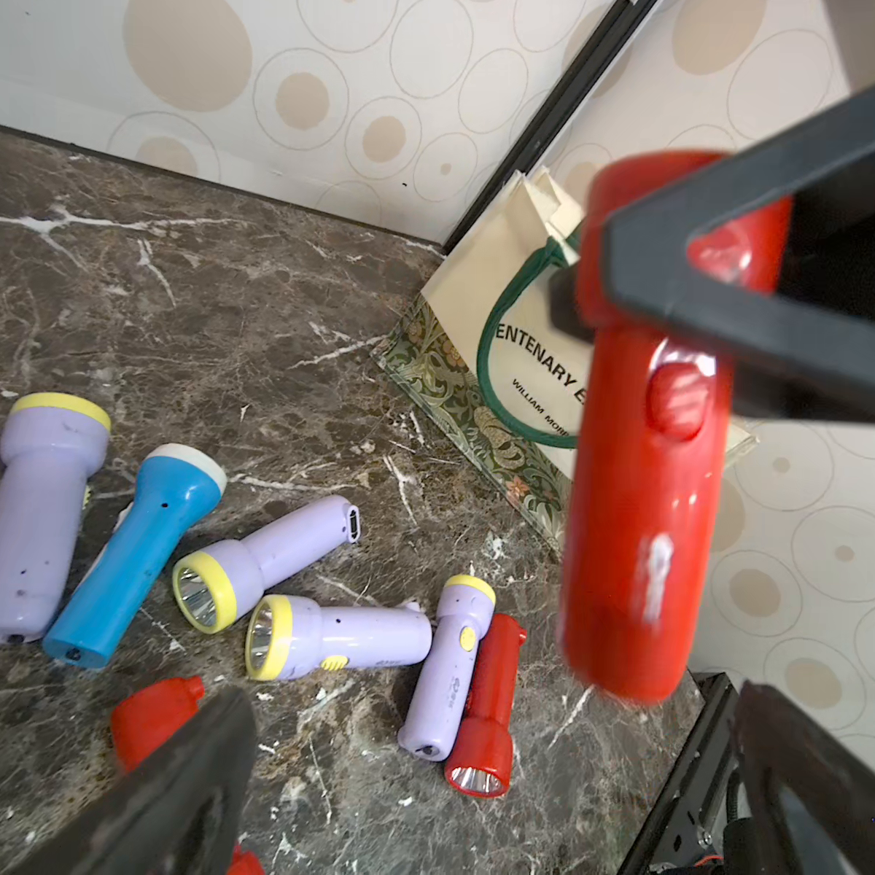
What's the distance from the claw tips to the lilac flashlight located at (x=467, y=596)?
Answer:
around 30.2 cm
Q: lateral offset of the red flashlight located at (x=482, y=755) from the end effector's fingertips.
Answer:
left 0.7 cm
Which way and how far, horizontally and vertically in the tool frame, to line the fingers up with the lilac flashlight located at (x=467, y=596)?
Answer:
left 2.0 cm; down 19.4 cm
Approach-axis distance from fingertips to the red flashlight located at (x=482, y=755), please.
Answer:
around 14.1 cm
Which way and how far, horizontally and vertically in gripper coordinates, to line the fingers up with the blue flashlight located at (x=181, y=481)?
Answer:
left 18.6 cm; down 6.7 cm
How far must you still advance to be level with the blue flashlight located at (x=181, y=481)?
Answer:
around 18.8 cm
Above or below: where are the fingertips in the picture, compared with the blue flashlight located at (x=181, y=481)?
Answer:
below
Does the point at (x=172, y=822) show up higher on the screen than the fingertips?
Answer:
no
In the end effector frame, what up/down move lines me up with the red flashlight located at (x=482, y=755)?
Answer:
down 23.9 cm
